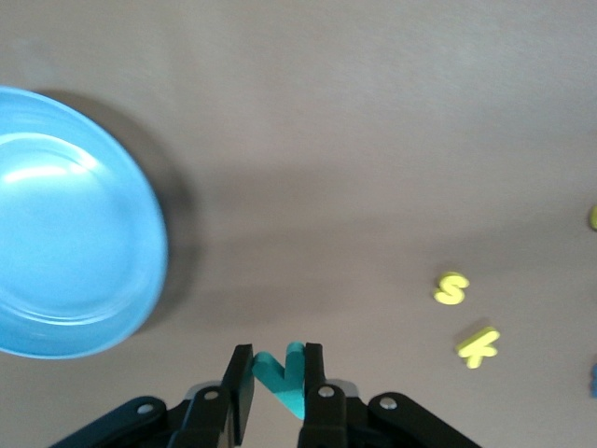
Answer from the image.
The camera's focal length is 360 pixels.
Q1. As seen in the photo, which lies farther from the camera: the blue plate located at (x=66, y=225) or pixel (x=310, y=429)?
A1. The blue plate located at (x=66, y=225).

Q2. Is it the case that pixel (x=410, y=358) lies farther from the camera than pixel (x=215, y=80)?
A2. Yes.

Q3. Which is closest to the camera between pixel (x=341, y=173) and pixel (x=548, y=432)?
A3. Pixel (x=341, y=173).

Q4. How far apart are pixel (x=341, y=173) and the blue plate located at (x=66, y=225) in real space, point to point, in millimetres?
A4. 208 millimeters.

